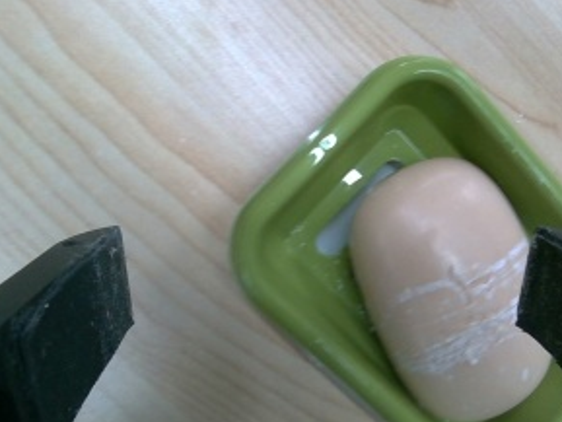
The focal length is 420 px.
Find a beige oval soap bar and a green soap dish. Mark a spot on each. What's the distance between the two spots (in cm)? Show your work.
Beige oval soap bar: pixel (436, 236), depth ~ 13.1 cm
Green soap dish: pixel (417, 115), depth ~ 14.7 cm
Offset across the image ~ 4.2 cm
Depth offset = 14.7 - 13.1 = 1.6 cm
Distance = sqrt(offset across the image**2 + depth offset**2) = sqrt(4.2**2 + 1.6**2) = 4.5 cm
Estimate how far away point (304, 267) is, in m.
0.15
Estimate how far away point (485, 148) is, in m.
0.14
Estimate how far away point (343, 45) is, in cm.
15.5
